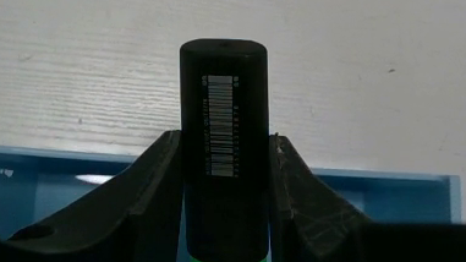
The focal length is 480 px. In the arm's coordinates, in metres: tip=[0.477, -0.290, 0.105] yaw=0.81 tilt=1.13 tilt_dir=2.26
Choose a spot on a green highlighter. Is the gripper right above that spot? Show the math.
Green highlighter: at (224, 105)
Where the gripper would land: (226, 145)
Gap right in the image: about -0.004 m
Gap up in the image: about 0.009 m
Image right, in the arm's axes = (cos(yaw), sin(yaw)) = (cos(0.81), sin(0.81)) = (0.689, 0.724)
Image up, in the arm's axes = (-sin(yaw), cos(yaw)) = (-0.724, 0.689)
Move = gap right * image right + gap up * image up = -0.004 * (0.689, 0.724) + 0.009 * (-0.724, 0.689) = (-0.009, 0.003) m
Target = tip + move = (0.477, -0.290) + (-0.009, 0.003) = (0.468, -0.287) m
Length of the move = sqrt((-0.009)^2 + 0.003^2) = 0.009 m
Lined up (within 0.02 m)? 0.009 < 0.02, so yes
